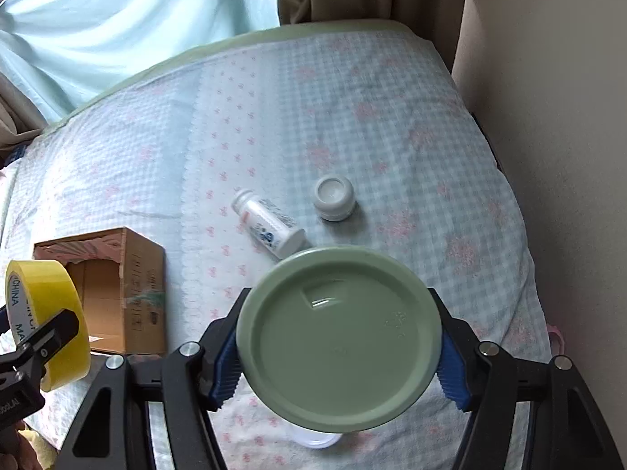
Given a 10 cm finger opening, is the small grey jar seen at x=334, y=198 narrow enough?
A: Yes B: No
A
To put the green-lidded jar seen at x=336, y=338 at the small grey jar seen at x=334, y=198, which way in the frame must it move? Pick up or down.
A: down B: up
B
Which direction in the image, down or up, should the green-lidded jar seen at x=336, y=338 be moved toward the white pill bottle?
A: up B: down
A
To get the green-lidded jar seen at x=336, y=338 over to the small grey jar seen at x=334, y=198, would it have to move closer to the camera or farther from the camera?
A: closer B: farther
B
